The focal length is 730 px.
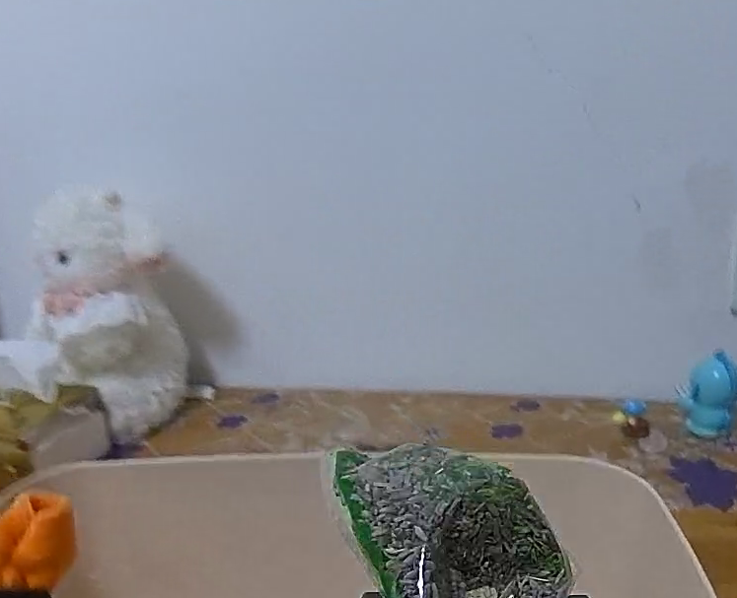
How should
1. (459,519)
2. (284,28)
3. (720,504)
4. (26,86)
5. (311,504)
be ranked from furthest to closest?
(26,86) → (284,28) → (720,504) → (311,504) → (459,519)

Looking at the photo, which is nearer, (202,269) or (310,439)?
(310,439)

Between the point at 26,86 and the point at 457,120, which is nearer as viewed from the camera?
the point at 457,120

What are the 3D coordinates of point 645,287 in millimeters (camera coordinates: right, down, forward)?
(242, -16, 620)

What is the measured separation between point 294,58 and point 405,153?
13.5cm

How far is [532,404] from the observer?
0.65 meters

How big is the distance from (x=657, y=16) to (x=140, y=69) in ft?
1.55

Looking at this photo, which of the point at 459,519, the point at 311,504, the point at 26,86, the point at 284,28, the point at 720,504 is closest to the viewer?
the point at 459,519

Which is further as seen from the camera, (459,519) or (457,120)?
(457,120)

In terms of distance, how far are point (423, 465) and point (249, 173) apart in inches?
22.62

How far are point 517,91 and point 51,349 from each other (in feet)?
1.45

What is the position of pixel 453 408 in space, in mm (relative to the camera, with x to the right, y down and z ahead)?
(76, 98, 652)

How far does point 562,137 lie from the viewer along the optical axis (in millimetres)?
605

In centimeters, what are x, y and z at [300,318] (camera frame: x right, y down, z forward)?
(-6.5, 1.8, 70.8)

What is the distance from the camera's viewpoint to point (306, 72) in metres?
0.64

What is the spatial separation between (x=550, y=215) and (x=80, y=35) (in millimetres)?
500

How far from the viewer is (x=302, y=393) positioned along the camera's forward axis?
71.3 cm

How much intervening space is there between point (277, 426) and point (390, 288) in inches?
6.34

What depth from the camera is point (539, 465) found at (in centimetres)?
30.2

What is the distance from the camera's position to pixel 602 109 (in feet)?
1.94

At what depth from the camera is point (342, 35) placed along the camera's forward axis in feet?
2.06

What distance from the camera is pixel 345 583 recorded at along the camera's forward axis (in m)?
0.33

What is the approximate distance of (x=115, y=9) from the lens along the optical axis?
0.67 m
